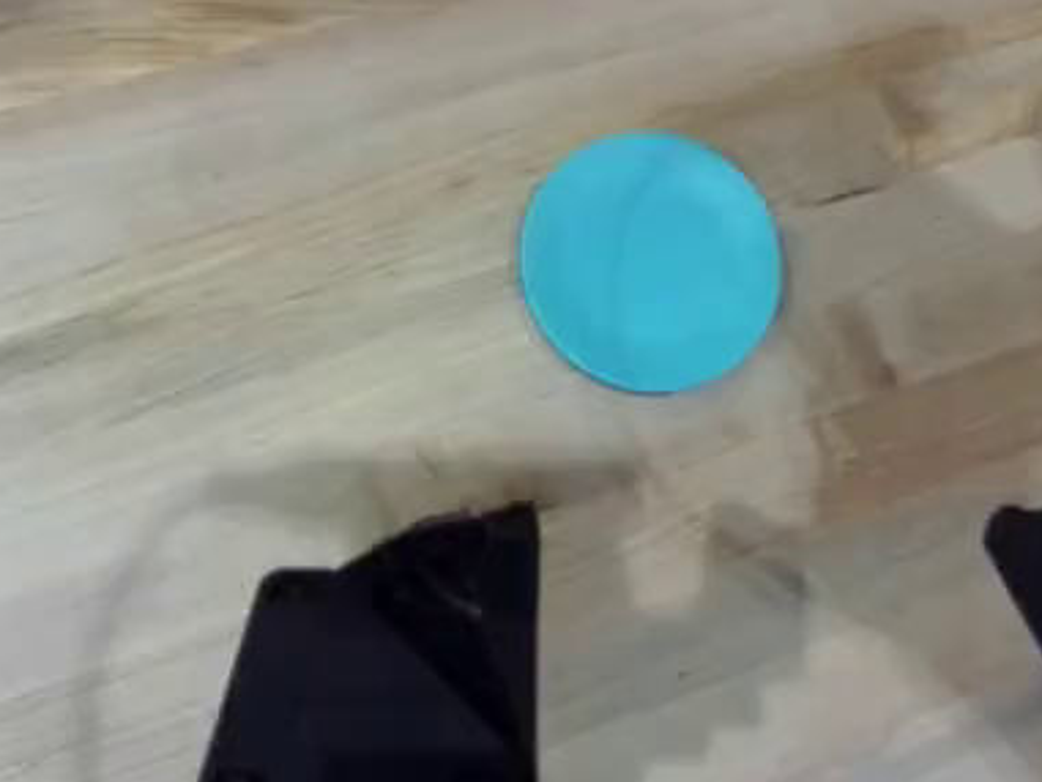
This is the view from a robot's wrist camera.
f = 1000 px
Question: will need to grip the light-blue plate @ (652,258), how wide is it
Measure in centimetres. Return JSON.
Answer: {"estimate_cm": 11.4}

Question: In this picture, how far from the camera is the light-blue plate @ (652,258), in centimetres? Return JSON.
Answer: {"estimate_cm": 43.3}

